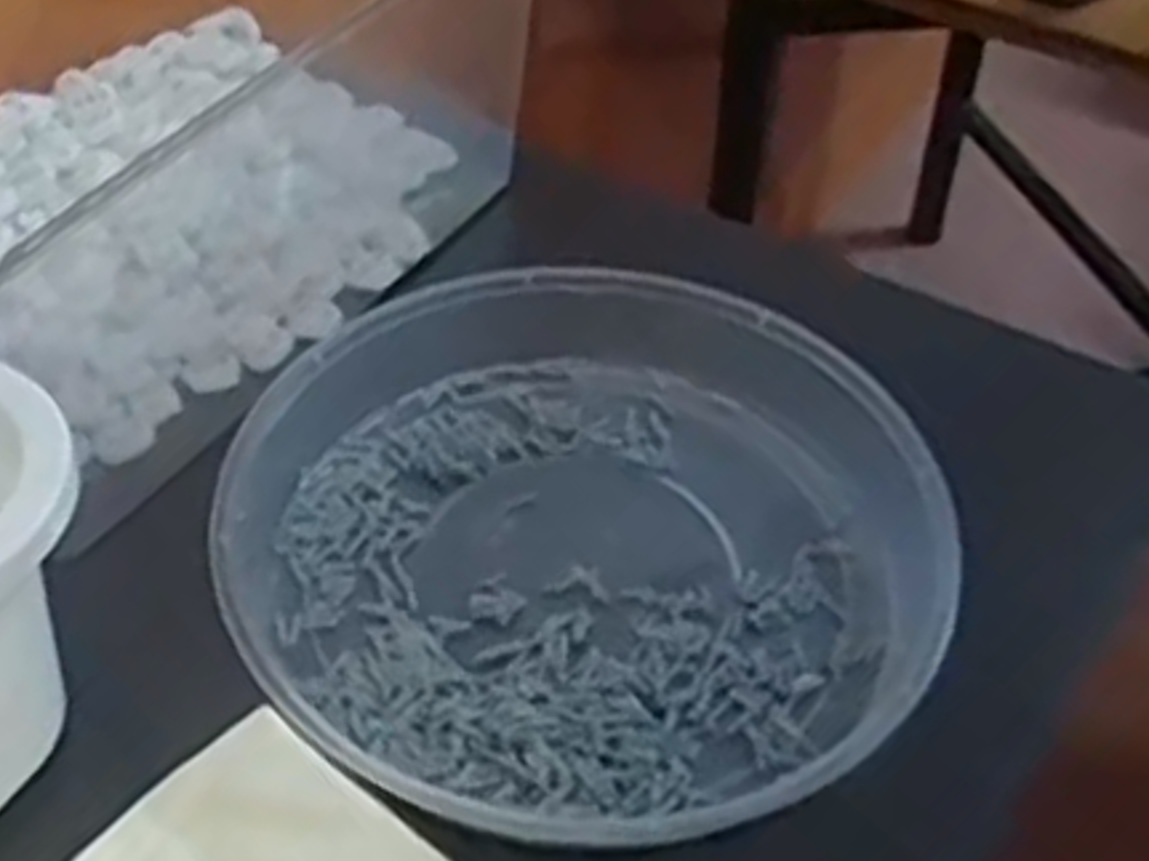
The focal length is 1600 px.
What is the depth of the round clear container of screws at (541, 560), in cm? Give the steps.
Edge pixels: (210, 560), (960, 560)
Physical size ≈ 25.0 cm
Apparent size = 960 − 210 = 750 px
Depth = focal length × physical size / apparent size = 1600 × 25.0 / 750 = 53.3 cm
